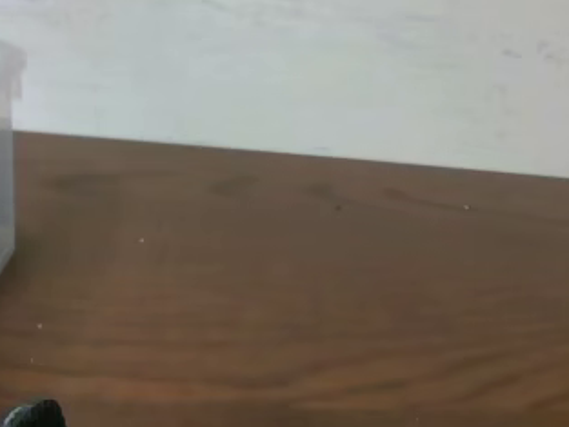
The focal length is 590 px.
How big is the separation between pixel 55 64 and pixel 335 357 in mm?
408

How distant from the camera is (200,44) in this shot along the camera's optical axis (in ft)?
1.90

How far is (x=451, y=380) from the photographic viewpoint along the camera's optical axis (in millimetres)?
349

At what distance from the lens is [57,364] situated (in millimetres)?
337

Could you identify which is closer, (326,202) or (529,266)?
(529,266)

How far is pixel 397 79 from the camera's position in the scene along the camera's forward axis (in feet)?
1.95

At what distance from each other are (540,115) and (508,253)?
206mm

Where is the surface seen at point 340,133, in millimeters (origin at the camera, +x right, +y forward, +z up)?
(61, 623, 84)

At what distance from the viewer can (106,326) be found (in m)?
0.37

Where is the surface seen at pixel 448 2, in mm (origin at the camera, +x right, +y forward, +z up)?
(158, 562, 203)

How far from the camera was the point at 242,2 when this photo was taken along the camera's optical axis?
0.56 m

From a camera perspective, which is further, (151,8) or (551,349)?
(151,8)

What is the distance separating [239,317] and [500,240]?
256 millimetres

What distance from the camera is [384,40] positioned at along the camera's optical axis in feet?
1.90

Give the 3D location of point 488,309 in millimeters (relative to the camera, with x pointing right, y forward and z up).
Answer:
(149, 415, -70)

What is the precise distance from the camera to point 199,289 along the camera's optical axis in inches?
16.13

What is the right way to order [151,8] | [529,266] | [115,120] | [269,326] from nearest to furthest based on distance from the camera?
[269,326] < [529,266] < [151,8] < [115,120]

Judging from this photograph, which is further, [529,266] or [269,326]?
[529,266]

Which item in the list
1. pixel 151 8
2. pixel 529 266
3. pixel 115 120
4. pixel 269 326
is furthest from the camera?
pixel 115 120

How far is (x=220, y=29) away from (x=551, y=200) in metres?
0.37

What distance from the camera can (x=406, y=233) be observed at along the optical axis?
1.649 feet

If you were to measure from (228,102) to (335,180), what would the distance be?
0.14 metres

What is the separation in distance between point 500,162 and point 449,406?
0.38 m
